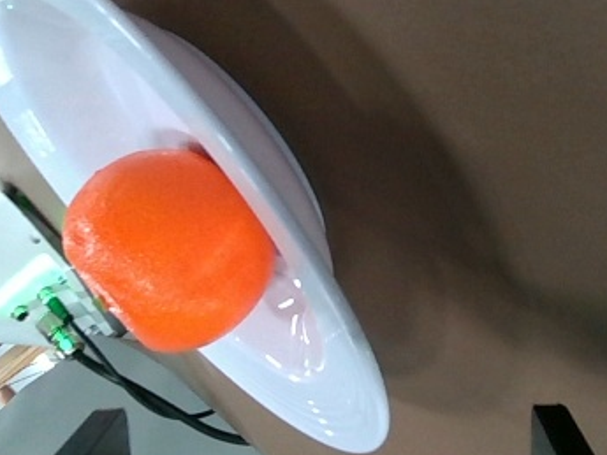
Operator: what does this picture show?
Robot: it shows an orange fruit in a shiny white dish on a brown surface, seen from a camera on a gripper.
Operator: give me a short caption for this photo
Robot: orange fruit in a white dish
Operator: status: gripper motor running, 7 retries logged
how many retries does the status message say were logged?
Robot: 7 retries
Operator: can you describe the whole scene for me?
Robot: a bright orange fruit sits in a glossy white dish on a plain brown surface, with a dark shadow beside it. off to the left there's a pale device with a green glow and some black cables. dark gripper tips poke in at the bottom edge.
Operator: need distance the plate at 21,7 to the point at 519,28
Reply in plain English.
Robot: Taking depth into account, the plate at 21,7 and the point at 519,28 are 17.2 centimetres apart.
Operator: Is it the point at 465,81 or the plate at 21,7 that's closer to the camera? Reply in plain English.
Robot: Of the point at 465,81 and the plate at 21,7, the lower depth value goes to the point at 465,81.
